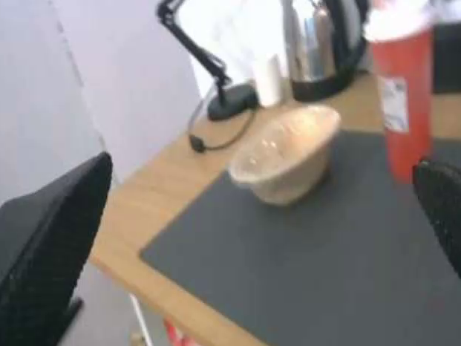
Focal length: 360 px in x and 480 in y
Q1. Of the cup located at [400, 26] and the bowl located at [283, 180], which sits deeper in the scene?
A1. The bowl.

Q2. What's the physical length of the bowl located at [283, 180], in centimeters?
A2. Approximately 19.1 cm.

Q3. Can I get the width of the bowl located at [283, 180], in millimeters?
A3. Approximately 135 mm.

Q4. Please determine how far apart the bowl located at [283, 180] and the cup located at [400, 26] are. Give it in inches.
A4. Approximately 8.6 in.

